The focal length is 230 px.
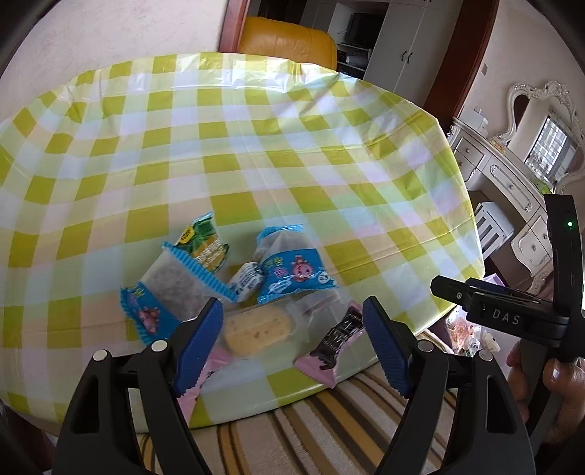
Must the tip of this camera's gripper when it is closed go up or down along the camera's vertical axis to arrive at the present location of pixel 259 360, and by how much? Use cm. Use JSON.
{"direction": "down", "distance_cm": 6.3}

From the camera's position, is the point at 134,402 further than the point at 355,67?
No

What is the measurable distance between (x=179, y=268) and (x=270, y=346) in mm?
100

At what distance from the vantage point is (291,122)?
1.469 feet

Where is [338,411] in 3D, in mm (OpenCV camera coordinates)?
(35, 130, 136)

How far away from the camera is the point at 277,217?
28.1cm

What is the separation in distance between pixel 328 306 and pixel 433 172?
0.362 m

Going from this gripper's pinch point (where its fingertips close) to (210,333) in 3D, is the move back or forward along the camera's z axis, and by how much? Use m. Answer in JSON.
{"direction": "back", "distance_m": 0.037}

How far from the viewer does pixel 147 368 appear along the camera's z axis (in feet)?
0.184

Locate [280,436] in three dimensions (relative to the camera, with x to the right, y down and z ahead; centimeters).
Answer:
(-0.9, 13.7, 11.6)

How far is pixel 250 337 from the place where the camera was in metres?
0.166

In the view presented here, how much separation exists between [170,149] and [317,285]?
0.337 m

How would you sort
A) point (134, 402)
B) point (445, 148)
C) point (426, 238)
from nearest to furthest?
point (134, 402)
point (426, 238)
point (445, 148)

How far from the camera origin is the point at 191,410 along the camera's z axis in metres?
0.126

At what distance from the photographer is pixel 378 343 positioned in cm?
8.8

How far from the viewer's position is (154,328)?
0.433ft

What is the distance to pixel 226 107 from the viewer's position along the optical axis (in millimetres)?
413

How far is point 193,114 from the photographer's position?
0.380 meters

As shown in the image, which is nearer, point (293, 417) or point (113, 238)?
point (293, 417)

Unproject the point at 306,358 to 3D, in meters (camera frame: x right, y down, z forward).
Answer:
(0.011, 0.096, 0.171)

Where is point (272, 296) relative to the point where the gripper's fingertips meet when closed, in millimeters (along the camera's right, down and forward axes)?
(-16, 7, 43)

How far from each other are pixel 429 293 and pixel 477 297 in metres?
0.166

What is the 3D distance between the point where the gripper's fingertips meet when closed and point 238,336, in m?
0.068

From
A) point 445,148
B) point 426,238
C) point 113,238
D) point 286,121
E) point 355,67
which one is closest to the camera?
point 113,238

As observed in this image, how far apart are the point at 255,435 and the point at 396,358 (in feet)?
0.410

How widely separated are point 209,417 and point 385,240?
0.298m
